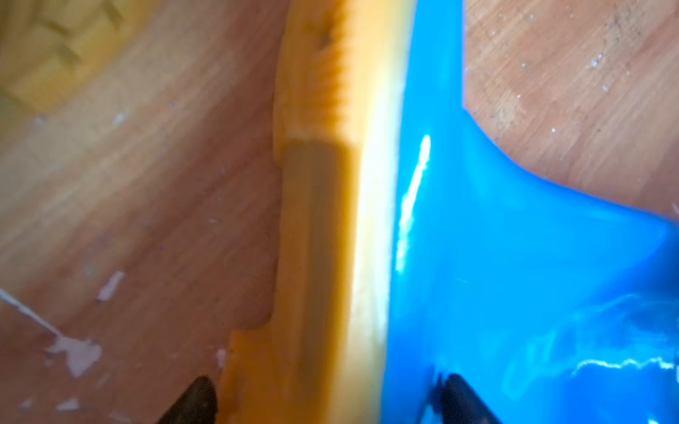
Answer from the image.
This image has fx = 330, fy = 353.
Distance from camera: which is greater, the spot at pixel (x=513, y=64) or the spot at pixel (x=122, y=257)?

The spot at pixel (x=513, y=64).

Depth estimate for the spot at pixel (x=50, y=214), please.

10.0 cm.

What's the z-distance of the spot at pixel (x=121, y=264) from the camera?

10.6 cm.

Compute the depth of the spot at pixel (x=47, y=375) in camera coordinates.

9.8 cm.

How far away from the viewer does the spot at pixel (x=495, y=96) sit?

16.2 cm.

